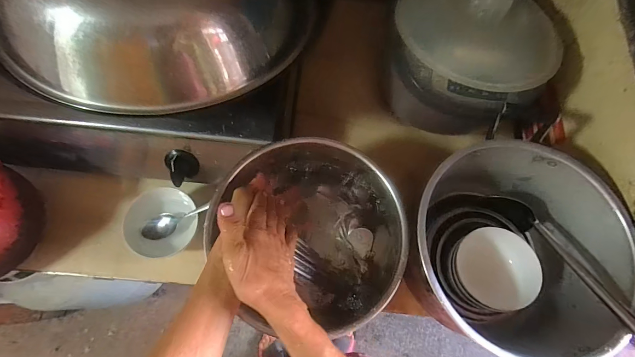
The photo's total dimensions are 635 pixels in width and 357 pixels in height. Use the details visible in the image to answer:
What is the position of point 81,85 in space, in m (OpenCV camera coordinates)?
(-0.297, -0.118, 0.399)

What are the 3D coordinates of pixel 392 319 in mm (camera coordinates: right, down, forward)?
(293, 549, 1229)

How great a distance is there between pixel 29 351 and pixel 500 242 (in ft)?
5.01

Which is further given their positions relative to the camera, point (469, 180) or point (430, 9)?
point (469, 180)

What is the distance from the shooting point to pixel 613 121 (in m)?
0.46

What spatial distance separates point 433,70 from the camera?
0.45 m

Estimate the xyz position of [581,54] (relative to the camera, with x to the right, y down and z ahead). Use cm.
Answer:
(44.5, -20.9, 53.1)

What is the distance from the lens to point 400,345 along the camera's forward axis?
1.21 meters

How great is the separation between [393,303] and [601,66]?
0.49 m

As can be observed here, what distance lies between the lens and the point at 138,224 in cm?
50.3

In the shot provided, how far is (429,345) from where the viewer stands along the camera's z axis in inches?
47.71

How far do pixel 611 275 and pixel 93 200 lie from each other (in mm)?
866

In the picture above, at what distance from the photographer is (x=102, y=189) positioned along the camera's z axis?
2.125 feet

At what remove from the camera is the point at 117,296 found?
35.45 inches

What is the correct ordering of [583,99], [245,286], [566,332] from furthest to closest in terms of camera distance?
1. [583,99]
2. [566,332]
3. [245,286]

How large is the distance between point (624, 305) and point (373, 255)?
29.6 centimetres

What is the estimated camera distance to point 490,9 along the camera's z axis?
447 millimetres

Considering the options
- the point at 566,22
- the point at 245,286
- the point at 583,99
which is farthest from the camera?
the point at 566,22

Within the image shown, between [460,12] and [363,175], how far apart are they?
273mm

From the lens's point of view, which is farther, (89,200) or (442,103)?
(89,200)

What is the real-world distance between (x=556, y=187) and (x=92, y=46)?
0.68 metres

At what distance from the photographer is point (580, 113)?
0.52 meters

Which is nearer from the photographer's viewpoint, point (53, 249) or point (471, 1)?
point (471, 1)
